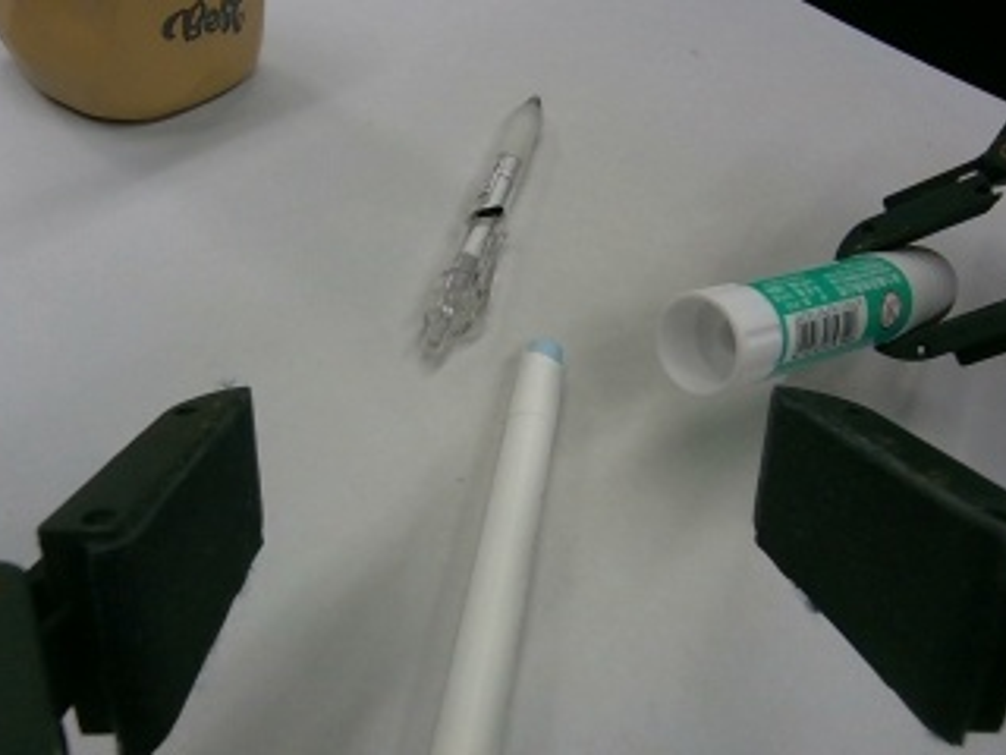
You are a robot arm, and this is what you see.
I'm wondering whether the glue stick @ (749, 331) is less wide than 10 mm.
no
